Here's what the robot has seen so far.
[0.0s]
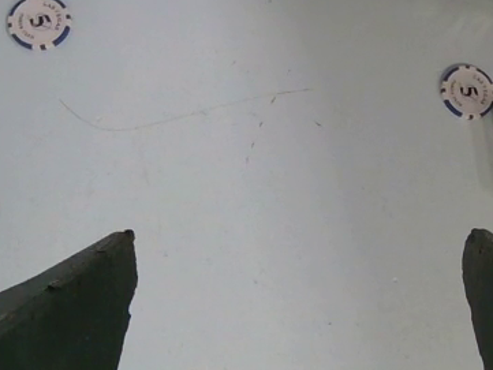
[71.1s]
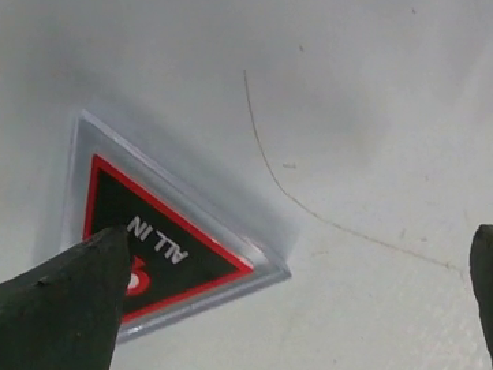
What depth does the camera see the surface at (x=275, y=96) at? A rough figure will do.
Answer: 6 inches
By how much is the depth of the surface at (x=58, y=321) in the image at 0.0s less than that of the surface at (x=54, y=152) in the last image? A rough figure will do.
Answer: 2 inches
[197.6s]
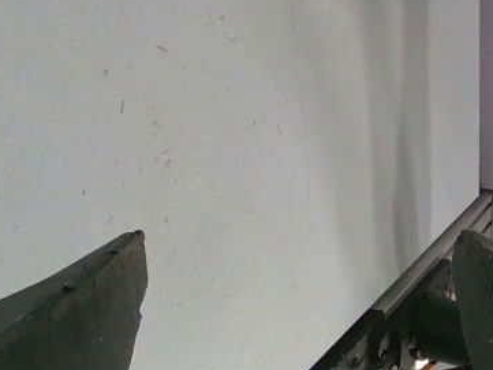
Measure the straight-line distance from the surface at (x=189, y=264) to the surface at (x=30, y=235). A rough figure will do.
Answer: 4 inches
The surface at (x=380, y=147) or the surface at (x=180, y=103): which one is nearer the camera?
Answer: The surface at (x=180, y=103)
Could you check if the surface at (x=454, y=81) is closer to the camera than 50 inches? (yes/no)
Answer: Yes
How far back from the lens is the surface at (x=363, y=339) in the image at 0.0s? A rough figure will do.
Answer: 14 inches
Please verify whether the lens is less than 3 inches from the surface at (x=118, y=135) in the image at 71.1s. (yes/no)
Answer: No
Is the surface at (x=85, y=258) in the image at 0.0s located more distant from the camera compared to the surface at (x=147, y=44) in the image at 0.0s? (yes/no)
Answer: No
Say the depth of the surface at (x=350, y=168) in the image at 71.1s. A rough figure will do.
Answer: 7 inches
